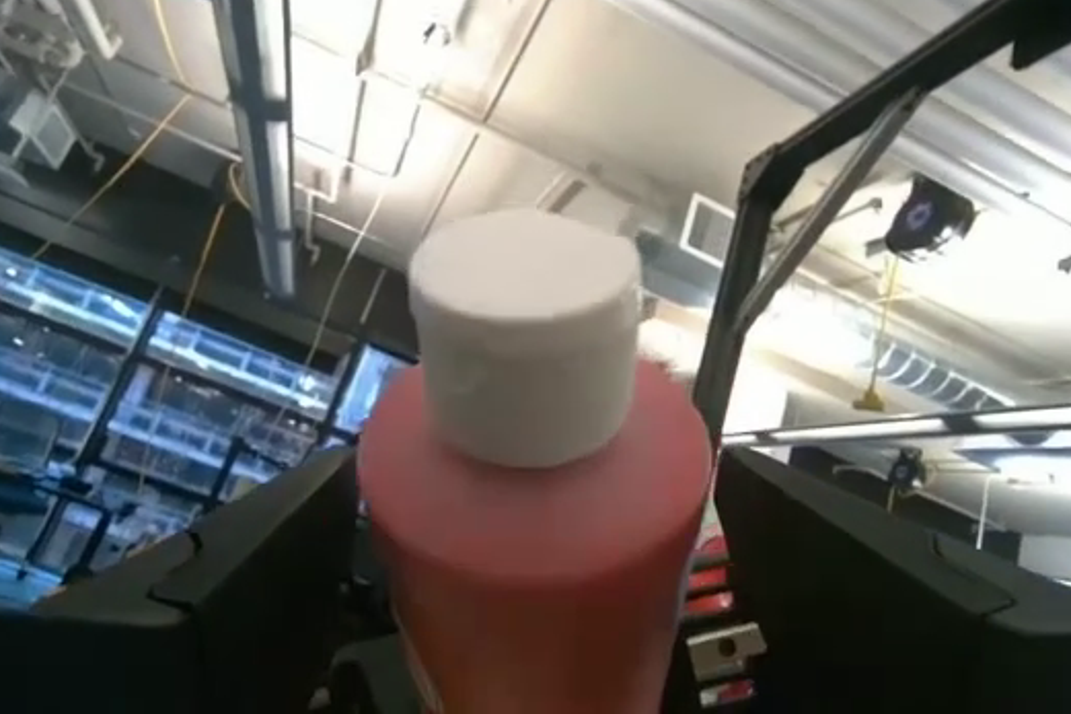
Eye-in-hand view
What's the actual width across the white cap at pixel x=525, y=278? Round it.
3 cm
